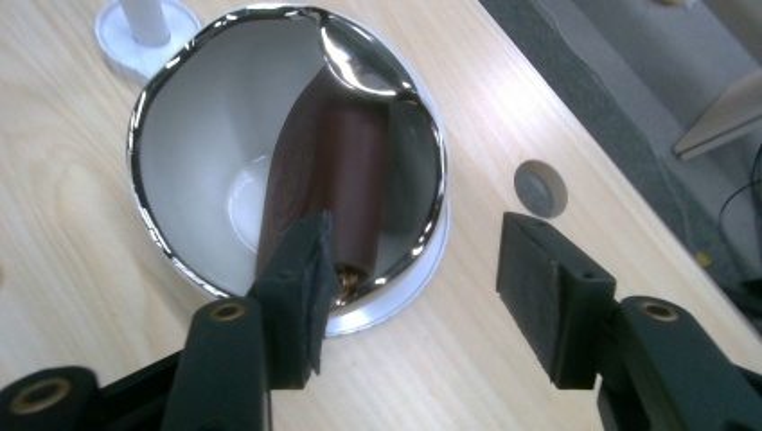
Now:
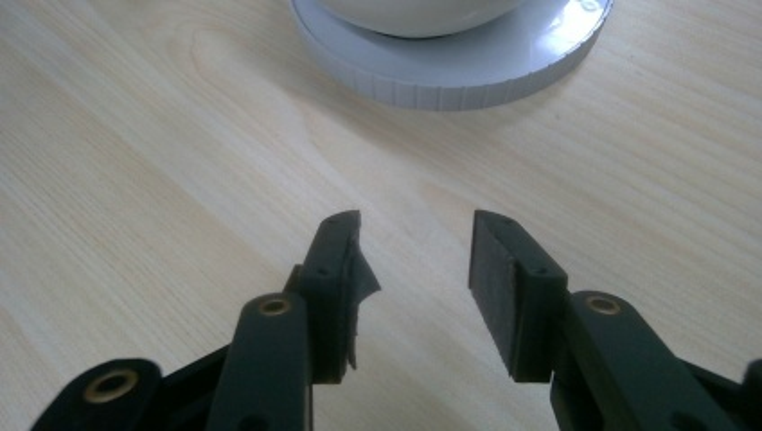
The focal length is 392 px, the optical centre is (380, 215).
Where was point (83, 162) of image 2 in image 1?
out of view
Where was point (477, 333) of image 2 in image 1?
out of view
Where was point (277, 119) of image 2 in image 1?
[120, 297]
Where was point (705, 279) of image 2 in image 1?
out of view
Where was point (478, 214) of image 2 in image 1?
on the gripper
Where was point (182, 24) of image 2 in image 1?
[58, 147]
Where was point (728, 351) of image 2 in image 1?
out of view
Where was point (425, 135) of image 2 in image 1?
hidden
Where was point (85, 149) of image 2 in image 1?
out of view
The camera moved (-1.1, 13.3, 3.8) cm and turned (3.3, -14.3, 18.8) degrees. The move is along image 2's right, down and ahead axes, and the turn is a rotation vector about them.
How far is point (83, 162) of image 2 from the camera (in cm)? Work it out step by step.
Same point in image 1: out of view, so can't triangulate
Depth by eye ≈ 18.1 cm
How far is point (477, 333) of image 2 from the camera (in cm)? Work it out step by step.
Same point in image 1: out of view, so can't triangulate
Depth by eye ≈ 14.0 cm
